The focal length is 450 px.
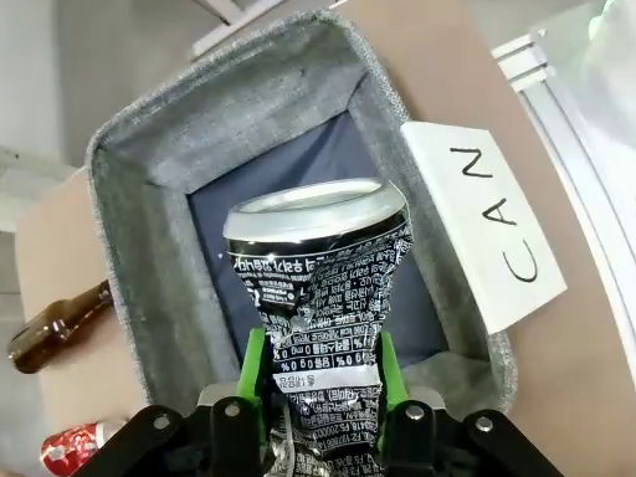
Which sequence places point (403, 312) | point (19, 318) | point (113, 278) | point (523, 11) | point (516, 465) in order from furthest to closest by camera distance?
1. point (19, 318)
2. point (523, 11)
3. point (403, 312)
4. point (113, 278)
5. point (516, 465)

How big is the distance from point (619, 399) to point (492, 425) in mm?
242

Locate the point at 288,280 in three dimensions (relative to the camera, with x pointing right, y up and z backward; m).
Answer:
(-0.007, -0.010, -0.112)

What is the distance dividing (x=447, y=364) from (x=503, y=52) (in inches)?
14.52

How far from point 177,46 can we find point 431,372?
1697mm

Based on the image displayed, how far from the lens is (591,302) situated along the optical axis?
0.276 m

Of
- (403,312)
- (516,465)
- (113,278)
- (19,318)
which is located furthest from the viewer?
(19,318)

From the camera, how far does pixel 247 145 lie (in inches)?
14.58

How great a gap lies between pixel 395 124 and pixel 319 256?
0.798 ft

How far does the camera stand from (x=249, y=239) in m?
0.110

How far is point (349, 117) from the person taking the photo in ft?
1.158

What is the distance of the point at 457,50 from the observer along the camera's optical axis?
0.337 metres

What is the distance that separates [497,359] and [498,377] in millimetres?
13

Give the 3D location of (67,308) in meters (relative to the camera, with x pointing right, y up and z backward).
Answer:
(-0.260, -0.072, -0.417)

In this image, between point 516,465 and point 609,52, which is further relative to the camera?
point 609,52

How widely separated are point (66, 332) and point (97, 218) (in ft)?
0.638

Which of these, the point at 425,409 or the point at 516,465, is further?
the point at 425,409

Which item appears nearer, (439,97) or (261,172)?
(439,97)

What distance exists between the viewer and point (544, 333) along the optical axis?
0.940 feet

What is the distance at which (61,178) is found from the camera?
998 mm

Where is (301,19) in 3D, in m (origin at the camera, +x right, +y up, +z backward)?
(-0.010, 0.150, -0.283)

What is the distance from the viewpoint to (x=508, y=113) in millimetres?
315

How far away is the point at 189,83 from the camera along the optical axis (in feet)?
1.002
